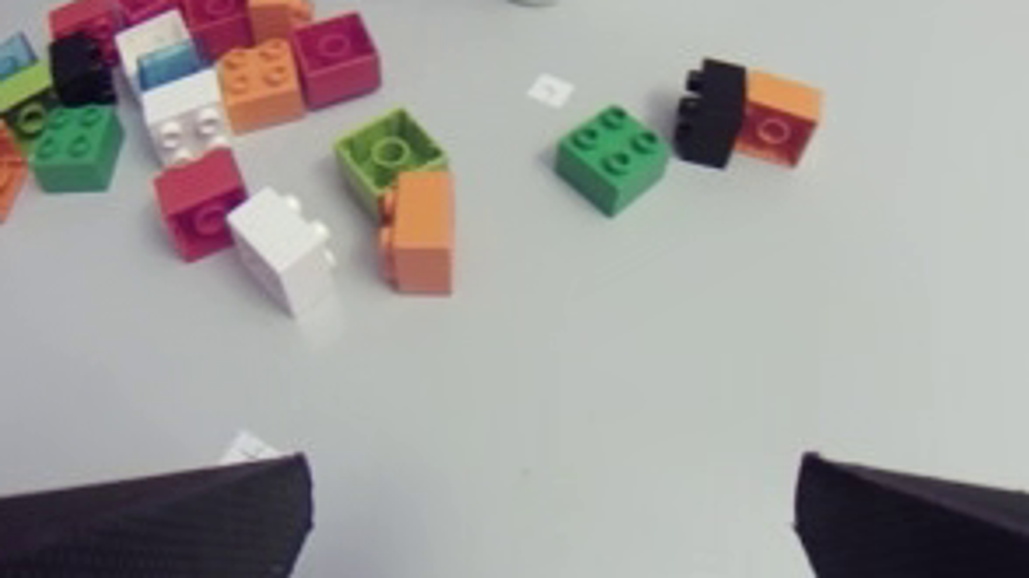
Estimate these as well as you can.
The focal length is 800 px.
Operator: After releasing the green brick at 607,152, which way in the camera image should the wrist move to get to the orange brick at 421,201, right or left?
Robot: left
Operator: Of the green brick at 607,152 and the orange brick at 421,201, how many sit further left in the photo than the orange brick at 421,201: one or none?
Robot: none
